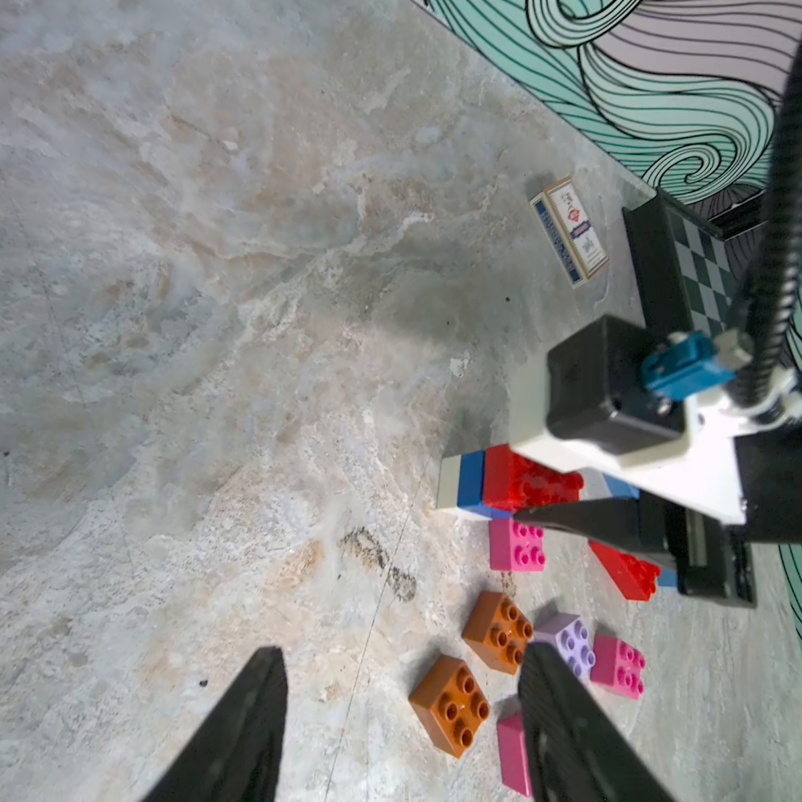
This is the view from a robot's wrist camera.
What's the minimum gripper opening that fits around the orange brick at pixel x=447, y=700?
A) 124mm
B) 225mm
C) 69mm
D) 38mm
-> D)
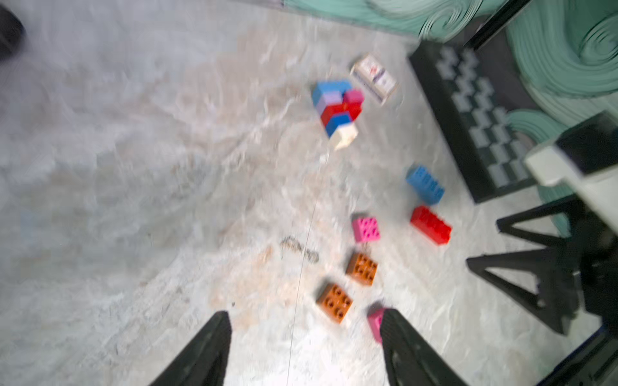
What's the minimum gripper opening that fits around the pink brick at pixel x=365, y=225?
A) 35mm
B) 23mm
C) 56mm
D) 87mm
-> A)
